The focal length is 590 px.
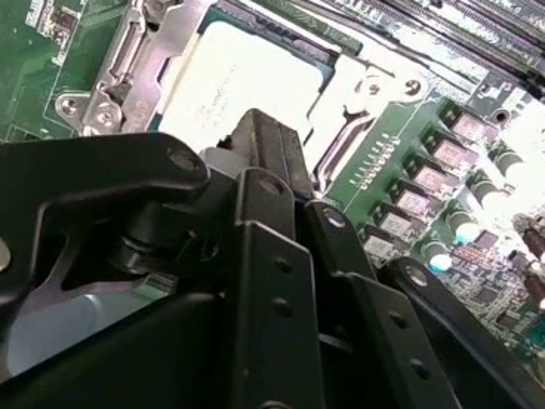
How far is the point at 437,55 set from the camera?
0.602 feet

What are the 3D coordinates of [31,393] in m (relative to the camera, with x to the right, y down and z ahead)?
(-0.026, 0.021, 0.063)

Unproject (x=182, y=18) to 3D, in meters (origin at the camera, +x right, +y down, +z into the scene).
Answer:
(-0.026, -0.054, 0.167)

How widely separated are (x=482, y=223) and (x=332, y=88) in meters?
0.079

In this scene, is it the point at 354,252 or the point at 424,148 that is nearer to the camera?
the point at 354,252

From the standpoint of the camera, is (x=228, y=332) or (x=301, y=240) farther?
(x=301, y=240)

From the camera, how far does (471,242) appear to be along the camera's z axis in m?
0.223

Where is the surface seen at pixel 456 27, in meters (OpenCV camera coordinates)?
(0.055, -0.053, 0.178)

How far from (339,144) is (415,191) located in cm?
3.2

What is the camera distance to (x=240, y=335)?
0.076 m

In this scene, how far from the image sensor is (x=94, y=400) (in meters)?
0.066

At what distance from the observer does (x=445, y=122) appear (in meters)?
0.195

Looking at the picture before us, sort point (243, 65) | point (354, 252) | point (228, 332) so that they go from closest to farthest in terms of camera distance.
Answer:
point (228, 332) < point (354, 252) < point (243, 65)

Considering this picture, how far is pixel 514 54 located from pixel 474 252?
3.02 inches

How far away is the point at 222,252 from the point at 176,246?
0.042ft

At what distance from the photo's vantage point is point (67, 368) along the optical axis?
6.8 cm

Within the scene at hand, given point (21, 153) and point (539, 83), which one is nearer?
point (21, 153)

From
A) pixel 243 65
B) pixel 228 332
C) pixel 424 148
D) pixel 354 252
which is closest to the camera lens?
pixel 228 332

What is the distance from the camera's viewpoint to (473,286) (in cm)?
23.5

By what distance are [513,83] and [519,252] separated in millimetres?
70

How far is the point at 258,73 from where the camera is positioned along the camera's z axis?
0.176 metres

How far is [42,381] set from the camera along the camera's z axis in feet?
0.213
